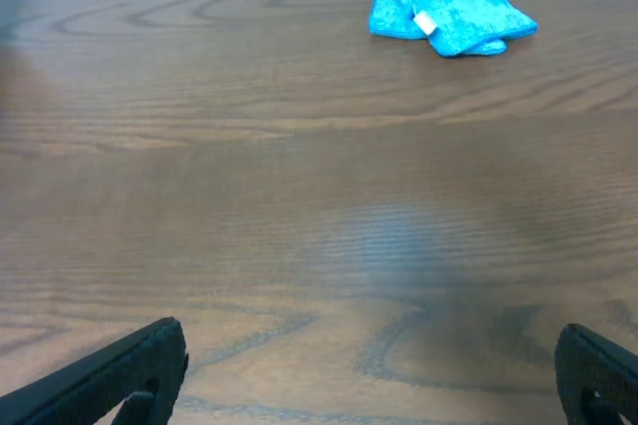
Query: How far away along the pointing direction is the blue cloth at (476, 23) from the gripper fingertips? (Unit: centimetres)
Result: Approx. 36.2 cm.
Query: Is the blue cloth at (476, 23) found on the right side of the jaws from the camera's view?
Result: Yes.
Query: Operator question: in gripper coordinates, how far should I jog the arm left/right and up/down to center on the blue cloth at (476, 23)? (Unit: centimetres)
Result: 11.0 cm to the right, 8.4 cm up.
